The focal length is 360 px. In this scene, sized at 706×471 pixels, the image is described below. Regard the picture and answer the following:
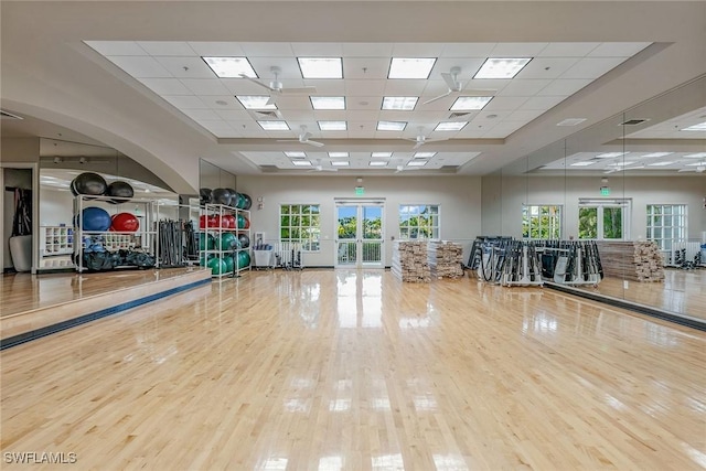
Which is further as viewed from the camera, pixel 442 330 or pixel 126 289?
pixel 126 289

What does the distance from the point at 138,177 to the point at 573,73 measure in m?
10.1

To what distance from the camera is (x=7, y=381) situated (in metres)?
2.96

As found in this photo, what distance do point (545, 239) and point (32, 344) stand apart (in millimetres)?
9888

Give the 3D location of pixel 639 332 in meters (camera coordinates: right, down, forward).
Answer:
(3.63, 1.23, 4.59)

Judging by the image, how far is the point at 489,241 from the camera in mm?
11336

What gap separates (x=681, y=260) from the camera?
6.10 meters

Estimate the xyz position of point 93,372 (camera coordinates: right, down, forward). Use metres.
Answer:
(-2.28, 1.20, 3.18)

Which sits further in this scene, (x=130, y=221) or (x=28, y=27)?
(x=130, y=221)

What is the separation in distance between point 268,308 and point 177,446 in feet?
13.0

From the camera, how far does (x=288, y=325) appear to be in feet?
15.8

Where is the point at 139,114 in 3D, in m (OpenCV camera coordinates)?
(-3.92, -2.23, 6.64)

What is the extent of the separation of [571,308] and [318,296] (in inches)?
180

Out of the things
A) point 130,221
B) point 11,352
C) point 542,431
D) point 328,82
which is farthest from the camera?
point 130,221

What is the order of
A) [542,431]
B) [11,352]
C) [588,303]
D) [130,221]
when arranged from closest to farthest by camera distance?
1. [542,431]
2. [11,352]
3. [588,303]
4. [130,221]

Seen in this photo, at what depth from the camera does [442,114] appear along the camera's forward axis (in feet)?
22.4

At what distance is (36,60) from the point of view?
452 cm

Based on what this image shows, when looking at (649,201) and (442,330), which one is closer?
(442,330)

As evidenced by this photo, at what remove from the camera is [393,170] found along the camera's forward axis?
40.7 feet

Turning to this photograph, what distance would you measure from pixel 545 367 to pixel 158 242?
28.7 ft

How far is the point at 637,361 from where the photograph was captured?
352 centimetres

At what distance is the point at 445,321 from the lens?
200 inches

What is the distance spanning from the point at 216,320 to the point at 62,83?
4080mm
